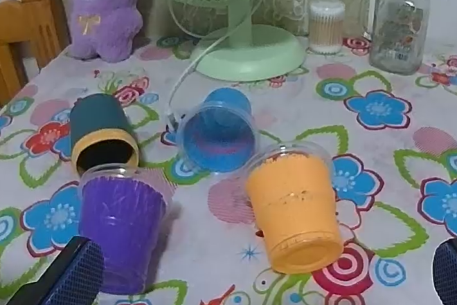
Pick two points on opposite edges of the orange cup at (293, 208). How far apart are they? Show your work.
Real span ≈ 6.0 cm
Edges: (254, 215), (335, 202)
Apparent span = √((335 − 254)² + (215 − 202)²) = 82 px
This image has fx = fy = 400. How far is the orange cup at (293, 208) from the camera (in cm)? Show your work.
Depth = focal length × real span ÷ apparent span = 400 × 6.0 ÷ 82 = 29.3 cm
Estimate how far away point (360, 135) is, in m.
0.432
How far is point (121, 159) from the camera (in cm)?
38.9
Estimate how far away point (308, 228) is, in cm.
26.4
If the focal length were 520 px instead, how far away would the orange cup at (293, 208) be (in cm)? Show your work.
Depth = focal length × real span ÷ apparent span = 520 × 6.0 ÷ 82 = 38.0 cm
